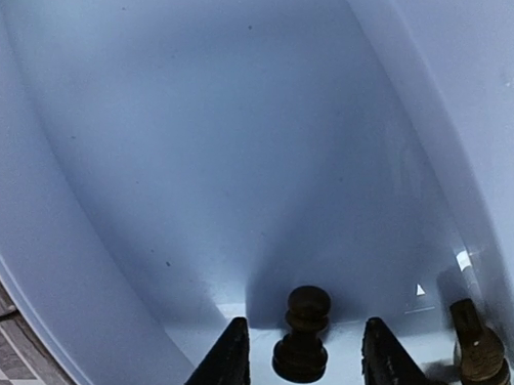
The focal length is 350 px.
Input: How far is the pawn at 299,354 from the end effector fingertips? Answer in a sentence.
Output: The straight-line distance between the gripper tips and the pawn at 299,354 is 0.7 centimeters.
